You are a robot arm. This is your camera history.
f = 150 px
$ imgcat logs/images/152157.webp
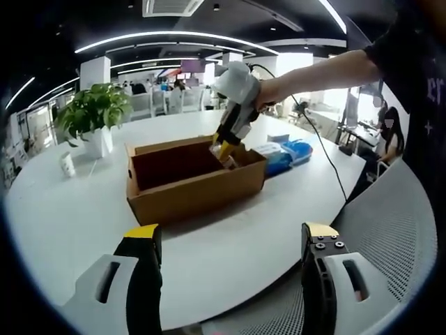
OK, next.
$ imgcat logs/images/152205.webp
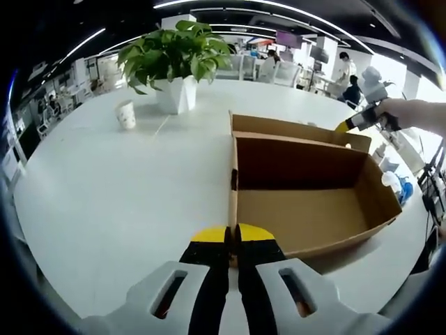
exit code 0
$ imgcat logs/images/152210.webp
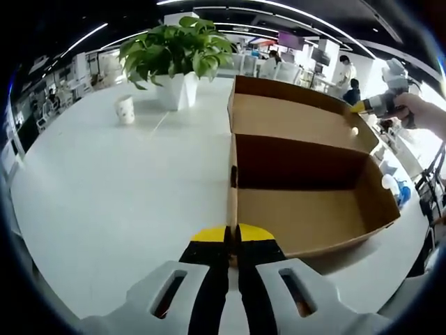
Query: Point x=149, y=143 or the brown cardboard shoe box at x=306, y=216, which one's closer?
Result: brown cardboard shoe box at x=306, y=216
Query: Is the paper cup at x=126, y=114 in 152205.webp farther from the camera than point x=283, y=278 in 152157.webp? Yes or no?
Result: yes
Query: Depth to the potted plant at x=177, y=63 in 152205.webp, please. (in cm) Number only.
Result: 32
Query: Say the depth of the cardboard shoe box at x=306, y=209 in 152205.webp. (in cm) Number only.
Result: 21
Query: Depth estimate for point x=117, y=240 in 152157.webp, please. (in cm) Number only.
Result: 19
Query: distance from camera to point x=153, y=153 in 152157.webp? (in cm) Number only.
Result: 33
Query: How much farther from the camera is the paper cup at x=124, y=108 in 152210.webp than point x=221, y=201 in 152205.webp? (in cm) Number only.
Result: 11
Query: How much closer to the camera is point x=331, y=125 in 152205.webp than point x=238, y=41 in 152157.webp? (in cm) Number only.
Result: 342
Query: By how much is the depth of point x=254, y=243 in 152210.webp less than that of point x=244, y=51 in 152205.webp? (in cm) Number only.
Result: 434
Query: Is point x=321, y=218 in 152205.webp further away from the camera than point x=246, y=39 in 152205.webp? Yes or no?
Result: no
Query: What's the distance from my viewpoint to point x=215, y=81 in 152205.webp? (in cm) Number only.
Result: 82
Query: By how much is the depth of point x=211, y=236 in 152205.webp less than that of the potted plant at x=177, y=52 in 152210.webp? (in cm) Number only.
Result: 21
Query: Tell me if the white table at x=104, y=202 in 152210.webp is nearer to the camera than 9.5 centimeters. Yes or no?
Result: no
